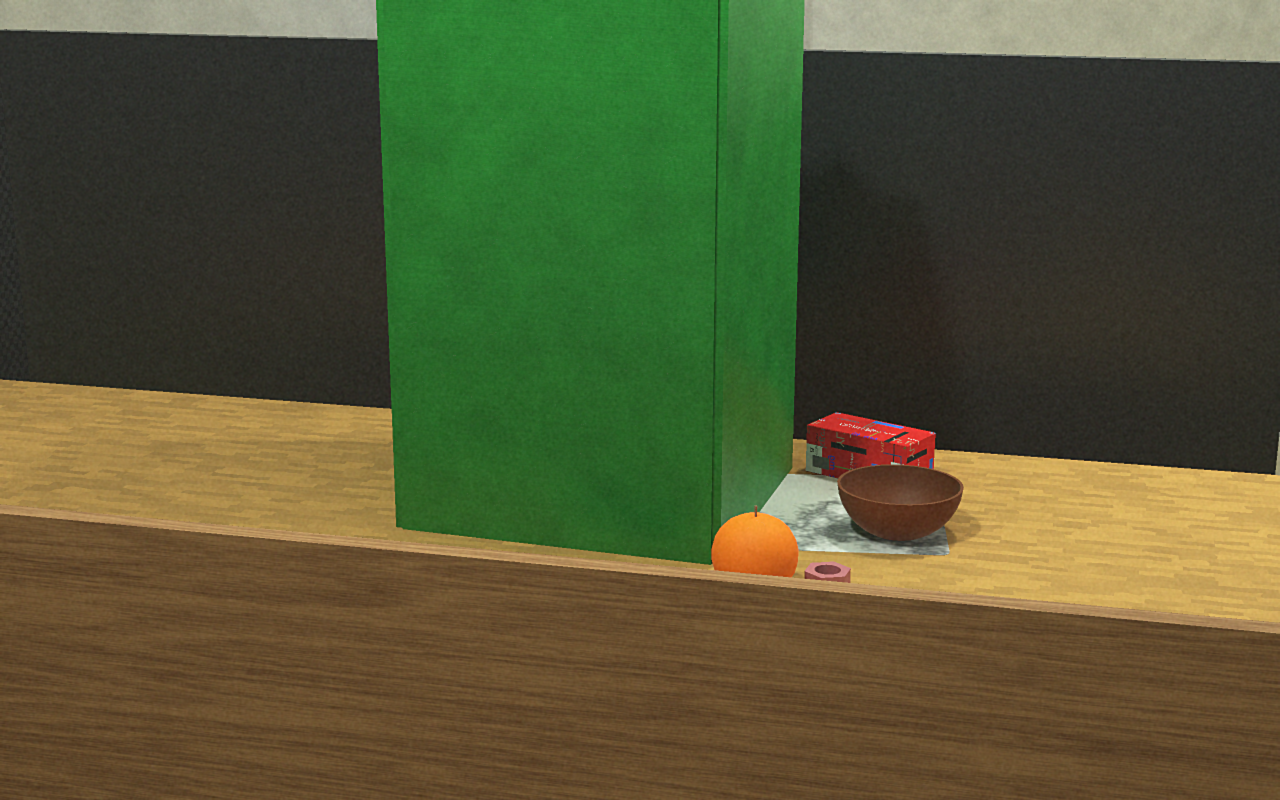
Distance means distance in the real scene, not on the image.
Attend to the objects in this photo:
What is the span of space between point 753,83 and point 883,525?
1.474ft

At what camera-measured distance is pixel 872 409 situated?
7.803ft

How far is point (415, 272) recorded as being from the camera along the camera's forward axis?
69.91 inches

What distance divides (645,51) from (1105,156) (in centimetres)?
80.3

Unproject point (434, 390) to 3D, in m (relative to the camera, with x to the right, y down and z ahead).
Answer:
(-0.203, -0.009, 1.804)

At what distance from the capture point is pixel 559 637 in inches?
55.36

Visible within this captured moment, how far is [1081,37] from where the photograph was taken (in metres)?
4.198

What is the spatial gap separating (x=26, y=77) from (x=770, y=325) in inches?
49.09

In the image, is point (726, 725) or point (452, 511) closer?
point (726, 725)

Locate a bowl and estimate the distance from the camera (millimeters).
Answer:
(899,491), 1896 millimeters

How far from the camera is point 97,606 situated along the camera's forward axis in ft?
4.928

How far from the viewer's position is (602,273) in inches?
67.59

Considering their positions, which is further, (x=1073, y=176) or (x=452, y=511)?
(x=1073, y=176)

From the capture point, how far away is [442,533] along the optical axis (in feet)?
6.054

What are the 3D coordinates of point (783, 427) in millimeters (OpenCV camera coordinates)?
(156, 30, 1985)

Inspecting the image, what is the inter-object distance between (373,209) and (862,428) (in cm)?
81.6

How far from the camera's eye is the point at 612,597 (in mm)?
1386

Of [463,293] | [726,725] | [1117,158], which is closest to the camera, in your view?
[726,725]
